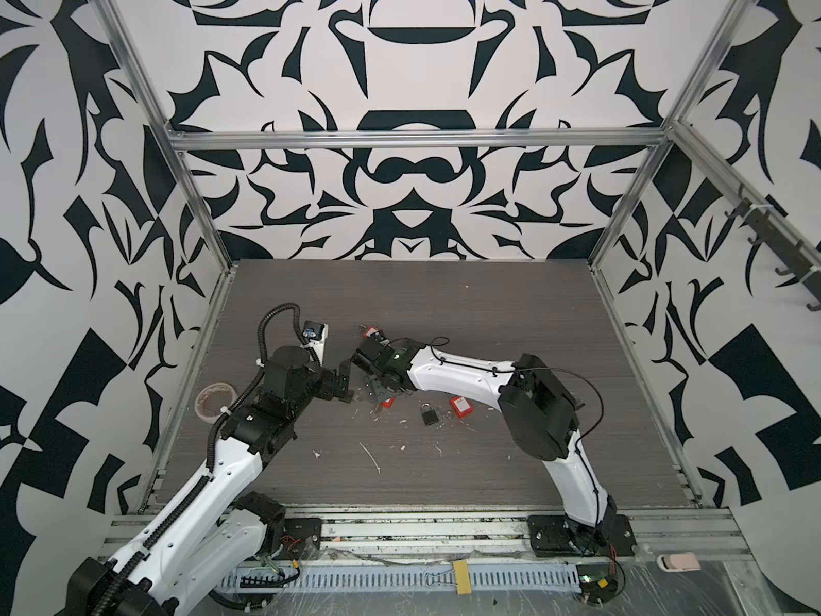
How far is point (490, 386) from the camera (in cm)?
55.6
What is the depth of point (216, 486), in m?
0.48
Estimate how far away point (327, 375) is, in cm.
70.9
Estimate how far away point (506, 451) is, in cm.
86.8
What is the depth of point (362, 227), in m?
1.19
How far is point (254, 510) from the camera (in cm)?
65.1
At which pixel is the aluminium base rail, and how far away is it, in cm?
(509, 549), 74.3 cm
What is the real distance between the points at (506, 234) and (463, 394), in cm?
75.1
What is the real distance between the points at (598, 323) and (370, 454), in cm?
73.9
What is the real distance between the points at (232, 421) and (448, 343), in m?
0.43
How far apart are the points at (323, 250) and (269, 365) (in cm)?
72.9
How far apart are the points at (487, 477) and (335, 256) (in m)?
0.79
